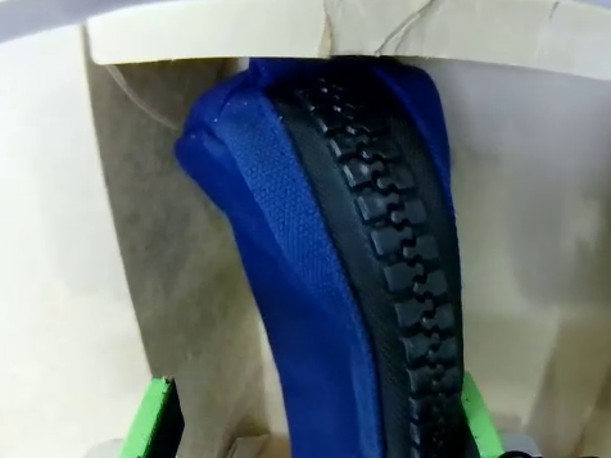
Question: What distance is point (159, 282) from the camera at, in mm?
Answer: 166 mm or so.

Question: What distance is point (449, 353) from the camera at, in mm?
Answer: 113 mm or so.

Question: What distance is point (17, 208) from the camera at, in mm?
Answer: 138 mm or so.

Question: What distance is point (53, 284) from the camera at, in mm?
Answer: 148 mm or so.

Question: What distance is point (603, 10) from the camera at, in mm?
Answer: 75 mm or so.

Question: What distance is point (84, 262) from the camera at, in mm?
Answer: 146 mm or so.

